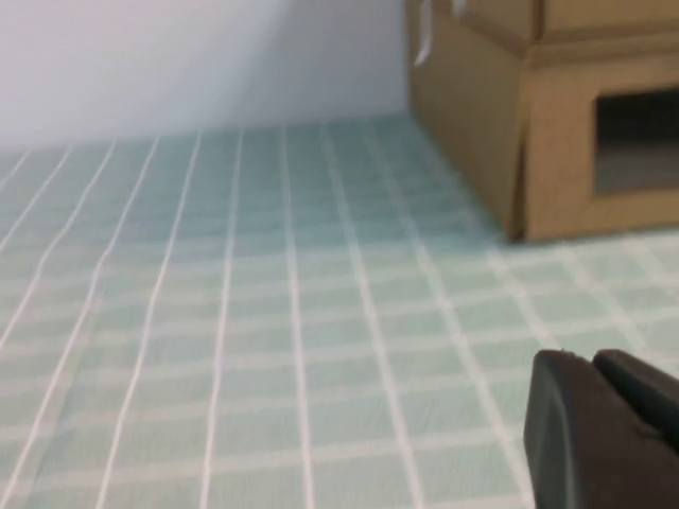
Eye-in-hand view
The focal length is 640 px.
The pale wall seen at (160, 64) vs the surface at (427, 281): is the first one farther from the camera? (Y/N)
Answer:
Y
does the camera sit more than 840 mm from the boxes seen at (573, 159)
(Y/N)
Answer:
N
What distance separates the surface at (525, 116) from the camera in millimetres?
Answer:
about 414 mm
